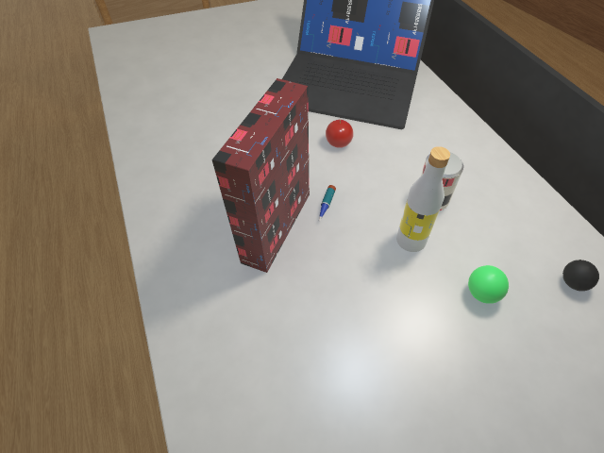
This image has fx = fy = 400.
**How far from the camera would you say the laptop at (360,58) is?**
113.5 cm

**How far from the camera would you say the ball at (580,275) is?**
67.3 cm

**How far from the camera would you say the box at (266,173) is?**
59.9 cm

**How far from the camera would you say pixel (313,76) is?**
110.6 cm

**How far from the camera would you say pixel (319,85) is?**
108.1 cm

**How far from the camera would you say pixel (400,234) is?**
75.8 cm

